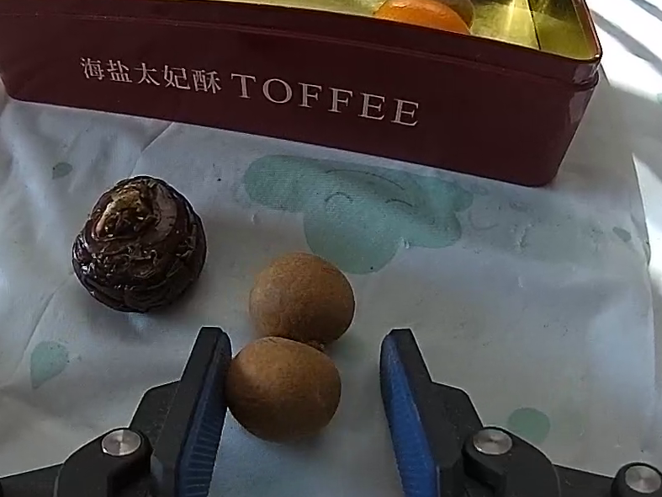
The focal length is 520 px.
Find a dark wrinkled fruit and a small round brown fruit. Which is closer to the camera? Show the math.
Dark wrinkled fruit: at (141, 238), depth: about 12.7 cm
Small round brown fruit: at (282, 387), depth: about 10.2 cm
Compare the depths: 10.2 < 12.7
Closer to the camera: small round brown fruit
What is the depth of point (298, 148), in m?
0.177
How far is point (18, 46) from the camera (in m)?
0.174
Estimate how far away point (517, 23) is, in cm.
23.7
